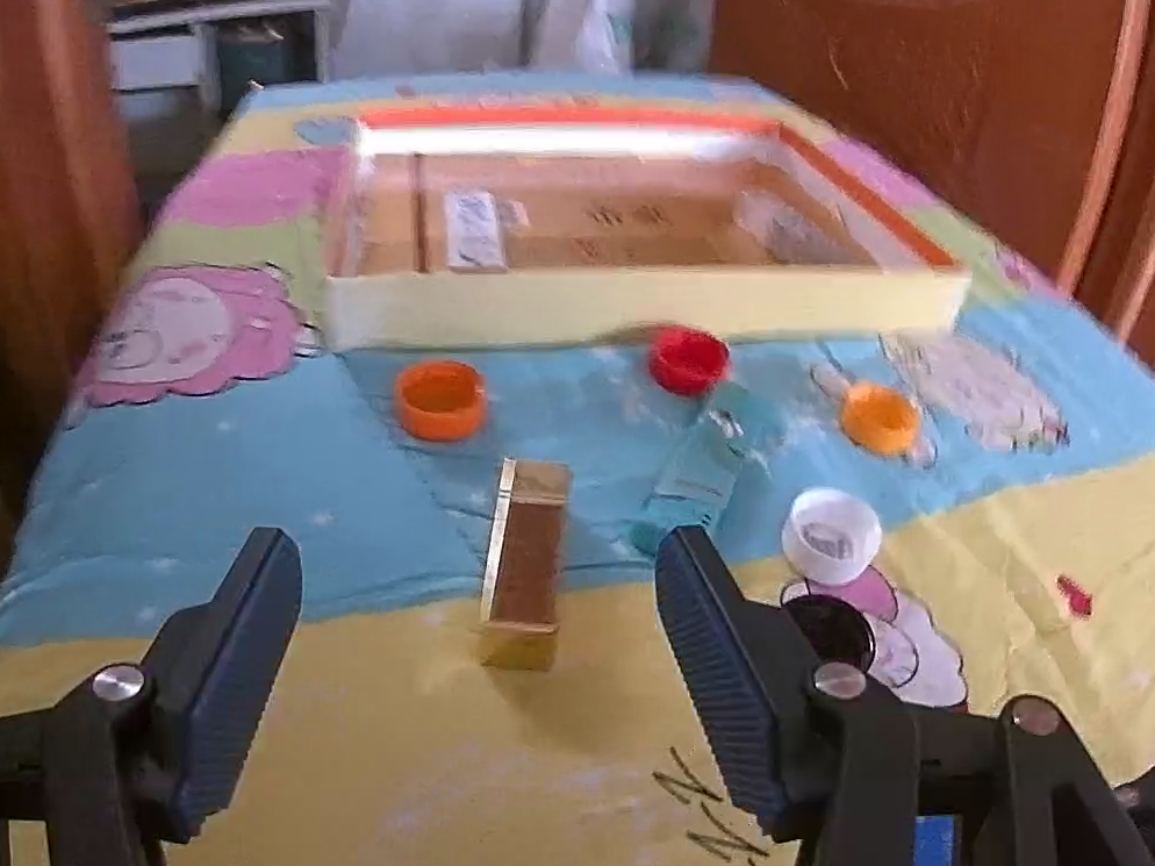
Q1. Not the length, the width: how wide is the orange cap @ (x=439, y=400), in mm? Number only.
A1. 30

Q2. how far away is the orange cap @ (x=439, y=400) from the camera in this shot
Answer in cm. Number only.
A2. 24.4

